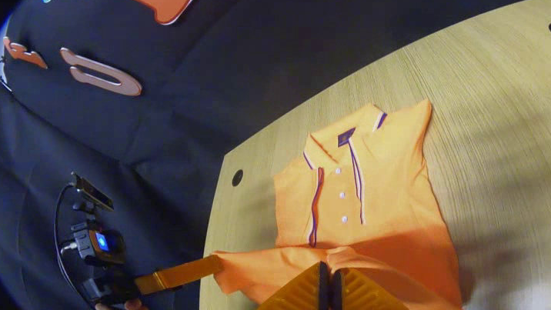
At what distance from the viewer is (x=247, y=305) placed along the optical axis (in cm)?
38.5

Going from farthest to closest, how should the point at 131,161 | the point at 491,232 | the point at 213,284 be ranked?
the point at 131,161 > the point at 213,284 > the point at 491,232

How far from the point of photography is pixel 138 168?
85.1 cm

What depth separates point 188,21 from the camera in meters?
0.351

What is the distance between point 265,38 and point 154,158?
65.2 cm

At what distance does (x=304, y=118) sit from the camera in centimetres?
55.5

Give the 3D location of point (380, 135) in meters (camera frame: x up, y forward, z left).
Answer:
(0.035, 0.351, -0.159)

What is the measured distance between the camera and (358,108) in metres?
0.426

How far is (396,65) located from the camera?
0.406m

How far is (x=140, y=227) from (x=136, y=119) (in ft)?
1.534

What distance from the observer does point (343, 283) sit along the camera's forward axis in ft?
0.355

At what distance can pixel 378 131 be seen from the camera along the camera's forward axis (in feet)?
1.179

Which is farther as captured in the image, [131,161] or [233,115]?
[131,161]

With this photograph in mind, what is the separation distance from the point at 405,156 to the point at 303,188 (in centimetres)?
19.0

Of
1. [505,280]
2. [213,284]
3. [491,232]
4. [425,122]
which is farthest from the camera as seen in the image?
[213,284]

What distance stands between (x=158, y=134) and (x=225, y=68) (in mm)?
382

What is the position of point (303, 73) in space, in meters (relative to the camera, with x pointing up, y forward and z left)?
(0.185, 0.468, -0.051)

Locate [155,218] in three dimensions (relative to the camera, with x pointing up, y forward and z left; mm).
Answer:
(-269, 865, 483)

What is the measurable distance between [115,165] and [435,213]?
3.245 feet

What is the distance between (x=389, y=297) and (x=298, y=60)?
44.3 cm

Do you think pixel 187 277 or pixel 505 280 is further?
pixel 187 277

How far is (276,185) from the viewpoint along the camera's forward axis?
49.3cm
